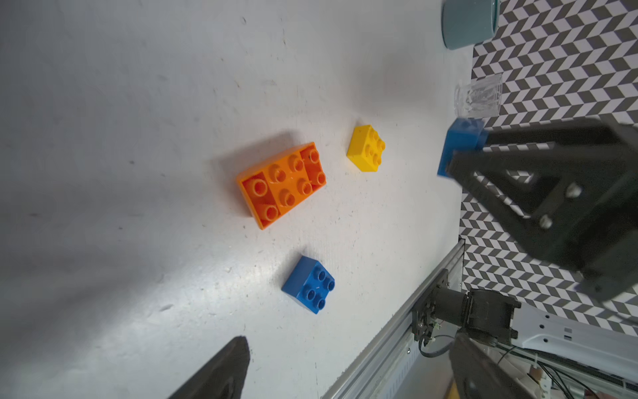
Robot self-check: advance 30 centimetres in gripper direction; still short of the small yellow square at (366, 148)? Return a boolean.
False
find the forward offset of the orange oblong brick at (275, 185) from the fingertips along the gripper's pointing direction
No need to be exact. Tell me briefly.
Approx. 8 centimetres.
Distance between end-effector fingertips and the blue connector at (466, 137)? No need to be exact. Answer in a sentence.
The blue connector at (466, 137) is 14 centimetres away.
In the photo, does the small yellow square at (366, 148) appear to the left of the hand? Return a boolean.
False
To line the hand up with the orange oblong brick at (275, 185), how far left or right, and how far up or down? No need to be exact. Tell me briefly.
4 centimetres to the left and 4 centimetres up, roughly.
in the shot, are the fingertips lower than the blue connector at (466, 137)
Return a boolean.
True.
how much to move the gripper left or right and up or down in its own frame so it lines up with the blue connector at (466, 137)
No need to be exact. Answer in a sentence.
The alignment correction needed for the blue connector at (466, 137) in the end effector's frame is 9 centimetres to the right and 6 centimetres up.
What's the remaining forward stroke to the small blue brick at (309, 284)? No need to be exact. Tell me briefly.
About 7 centimetres, forward only.
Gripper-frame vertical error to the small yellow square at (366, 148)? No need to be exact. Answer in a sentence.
The gripper's vertical error to the small yellow square at (366, 148), expressed in its own frame, is 4 centimetres up.
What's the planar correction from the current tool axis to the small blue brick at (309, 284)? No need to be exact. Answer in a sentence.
The alignment correction needed for the small blue brick at (309, 284) in the end effector's frame is 2 centimetres to the left and 4 centimetres down.
